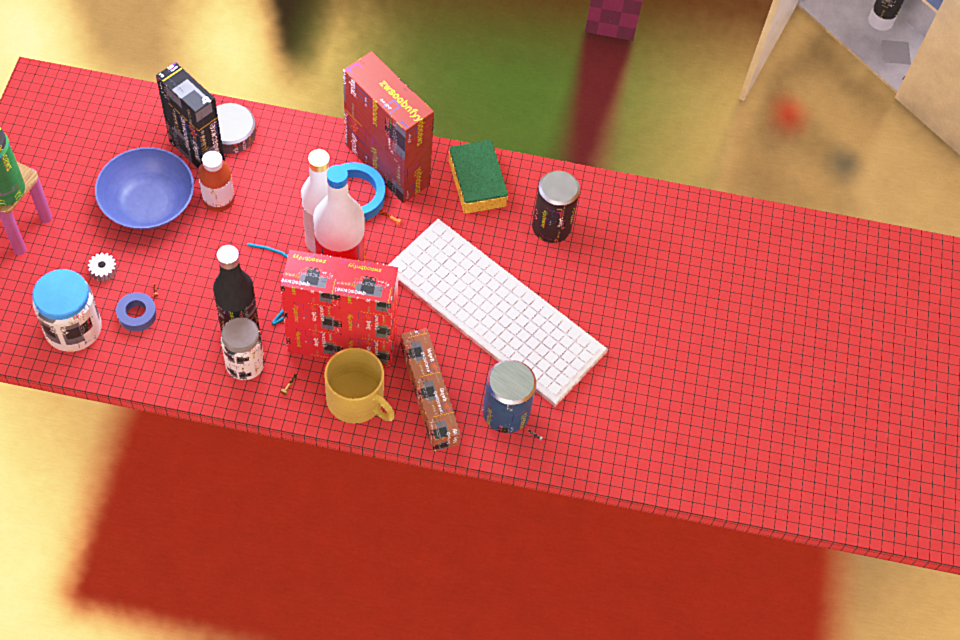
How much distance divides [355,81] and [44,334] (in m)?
0.620

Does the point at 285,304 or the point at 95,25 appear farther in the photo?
the point at 95,25

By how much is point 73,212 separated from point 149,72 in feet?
3.385

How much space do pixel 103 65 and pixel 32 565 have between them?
119.0 cm

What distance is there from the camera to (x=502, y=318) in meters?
2.333

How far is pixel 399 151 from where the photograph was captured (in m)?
2.331

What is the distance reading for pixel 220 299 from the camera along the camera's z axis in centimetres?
217.7

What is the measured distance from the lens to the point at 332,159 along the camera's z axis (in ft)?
8.134

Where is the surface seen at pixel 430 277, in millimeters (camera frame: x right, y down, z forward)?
(-79, -68, 2361)

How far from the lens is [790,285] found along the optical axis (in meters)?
2.416

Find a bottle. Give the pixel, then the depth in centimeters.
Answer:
(339,220), 216.7 centimeters

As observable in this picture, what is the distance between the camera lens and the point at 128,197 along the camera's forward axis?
7.916 ft

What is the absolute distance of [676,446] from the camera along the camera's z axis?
226.3 cm

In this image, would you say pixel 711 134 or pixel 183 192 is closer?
pixel 183 192

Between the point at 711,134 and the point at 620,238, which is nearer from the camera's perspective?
the point at 620,238

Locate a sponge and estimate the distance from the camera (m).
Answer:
(478,176), 2.437 m

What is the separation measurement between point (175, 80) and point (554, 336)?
28.37 inches

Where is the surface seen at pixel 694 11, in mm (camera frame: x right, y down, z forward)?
(516, -742, 3538)

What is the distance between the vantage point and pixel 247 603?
2768 mm
